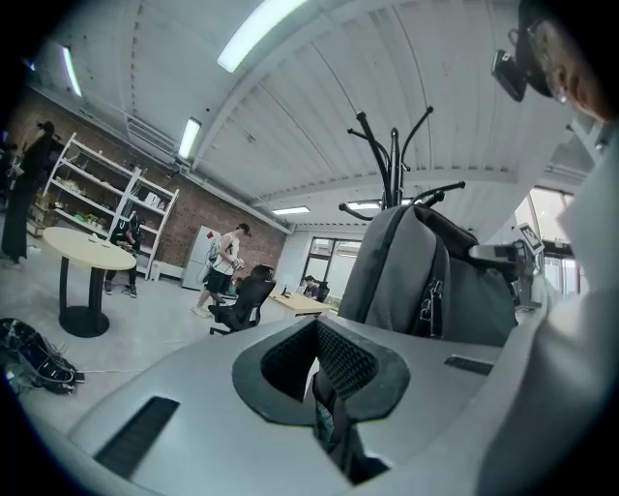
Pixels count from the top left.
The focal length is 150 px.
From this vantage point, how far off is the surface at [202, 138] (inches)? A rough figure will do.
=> 68 inches from the camera.
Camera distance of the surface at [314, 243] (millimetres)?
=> That's 4695 millimetres.
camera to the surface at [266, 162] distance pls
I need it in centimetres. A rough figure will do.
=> Maybe 235 centimetres.
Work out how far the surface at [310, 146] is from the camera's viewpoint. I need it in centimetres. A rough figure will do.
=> About 183 centimetres.
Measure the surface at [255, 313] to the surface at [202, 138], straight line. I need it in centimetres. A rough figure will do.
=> Roughly 282 centimetres.
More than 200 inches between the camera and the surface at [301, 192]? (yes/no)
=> No
